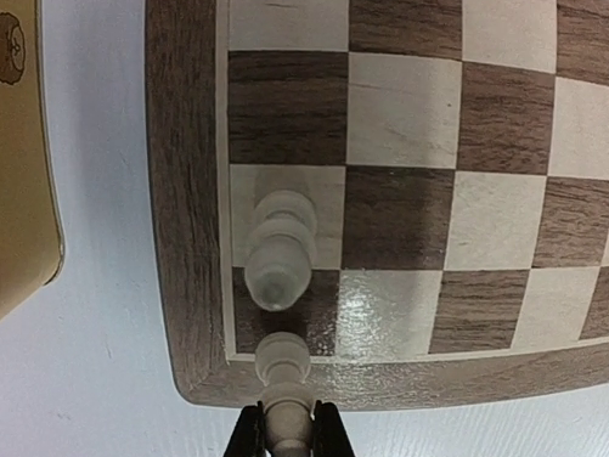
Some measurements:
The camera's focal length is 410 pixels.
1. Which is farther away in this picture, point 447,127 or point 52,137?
Point 52,137
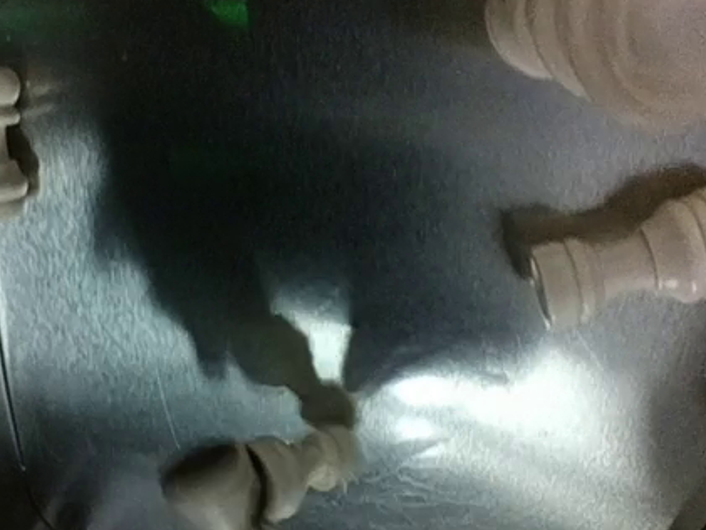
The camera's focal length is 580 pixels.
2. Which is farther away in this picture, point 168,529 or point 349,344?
Point 168,529
